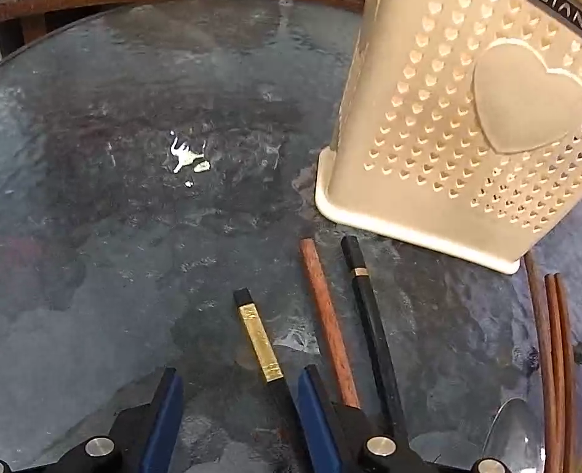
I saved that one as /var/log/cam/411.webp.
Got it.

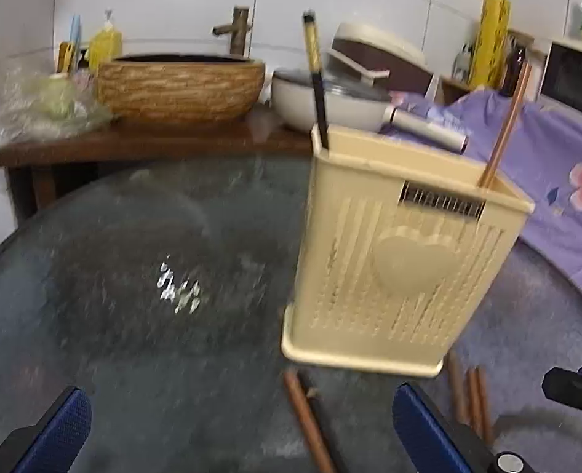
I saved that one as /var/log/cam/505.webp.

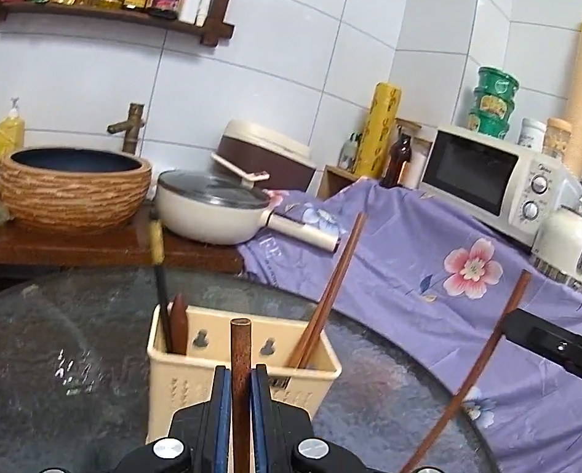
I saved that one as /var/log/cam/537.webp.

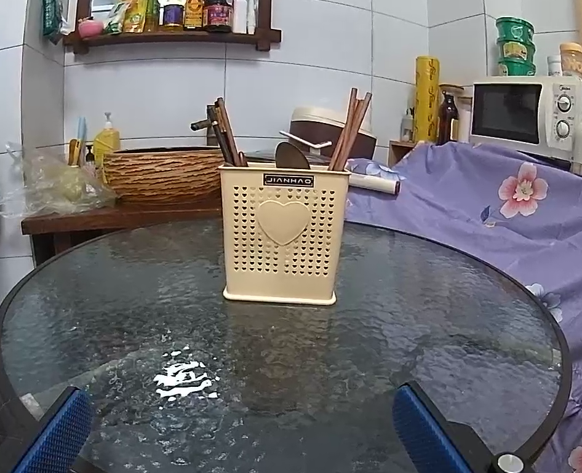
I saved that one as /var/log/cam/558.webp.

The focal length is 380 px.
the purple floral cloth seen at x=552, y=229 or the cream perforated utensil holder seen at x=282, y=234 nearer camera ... The cream perforated utensil holder.
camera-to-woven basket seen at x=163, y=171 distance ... 91.6 centimeters.
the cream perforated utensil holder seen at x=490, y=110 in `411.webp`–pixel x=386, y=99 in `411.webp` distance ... 4.4 centimeters.
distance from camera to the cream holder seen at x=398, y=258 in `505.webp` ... 22.4 centimeters.
